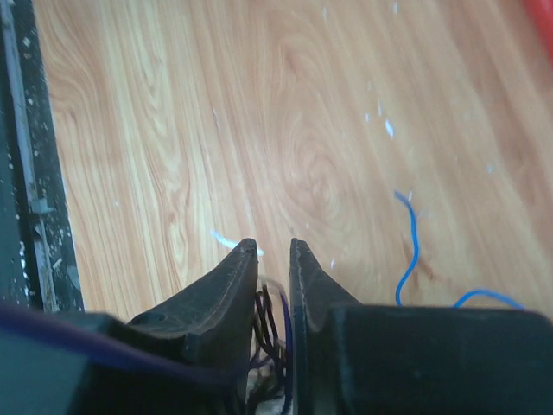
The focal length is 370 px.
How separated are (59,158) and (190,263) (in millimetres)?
125

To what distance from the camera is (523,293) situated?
0.173 m

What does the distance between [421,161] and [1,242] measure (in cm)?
28.0

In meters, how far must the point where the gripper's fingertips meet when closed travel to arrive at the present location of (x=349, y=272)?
0.065

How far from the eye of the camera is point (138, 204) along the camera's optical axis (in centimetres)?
23.6

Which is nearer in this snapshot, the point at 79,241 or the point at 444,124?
the point at 444,124

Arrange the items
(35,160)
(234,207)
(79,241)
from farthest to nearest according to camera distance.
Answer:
(35,160), (79,241), (234,207)

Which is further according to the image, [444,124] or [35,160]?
[35,160]

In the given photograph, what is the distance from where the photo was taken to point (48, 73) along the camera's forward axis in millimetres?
269

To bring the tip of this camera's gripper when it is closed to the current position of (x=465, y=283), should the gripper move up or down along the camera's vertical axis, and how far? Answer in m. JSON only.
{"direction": "down", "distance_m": 0.020}

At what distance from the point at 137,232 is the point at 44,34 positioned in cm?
17.2

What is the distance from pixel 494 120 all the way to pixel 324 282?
5.78 inches

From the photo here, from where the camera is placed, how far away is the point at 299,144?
0.212 m

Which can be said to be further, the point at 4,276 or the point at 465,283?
the point at 4,276

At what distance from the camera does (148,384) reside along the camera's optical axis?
0.049 m

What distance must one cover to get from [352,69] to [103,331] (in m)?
0.203

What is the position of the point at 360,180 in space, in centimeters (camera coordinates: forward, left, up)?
(20.0, -4.6, 1.5)

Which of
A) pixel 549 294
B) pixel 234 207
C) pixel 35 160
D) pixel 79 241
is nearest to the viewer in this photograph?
pixel 549 294

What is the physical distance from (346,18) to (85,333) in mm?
224

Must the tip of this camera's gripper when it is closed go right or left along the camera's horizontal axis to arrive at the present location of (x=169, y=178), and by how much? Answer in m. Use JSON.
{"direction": "left", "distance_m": 0.063}

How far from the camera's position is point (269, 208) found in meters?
0.213

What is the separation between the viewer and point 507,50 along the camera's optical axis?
18.7 cm

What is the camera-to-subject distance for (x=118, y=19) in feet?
0.845

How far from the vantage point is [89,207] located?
246mm

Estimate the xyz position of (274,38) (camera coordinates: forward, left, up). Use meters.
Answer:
(0.224, 0.001, 0.103)

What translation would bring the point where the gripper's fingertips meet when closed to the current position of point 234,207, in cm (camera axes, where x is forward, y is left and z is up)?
(6.9, 2.2, 1.7)

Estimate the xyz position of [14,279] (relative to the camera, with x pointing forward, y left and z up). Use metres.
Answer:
(0.253, 0.178, -0.049)
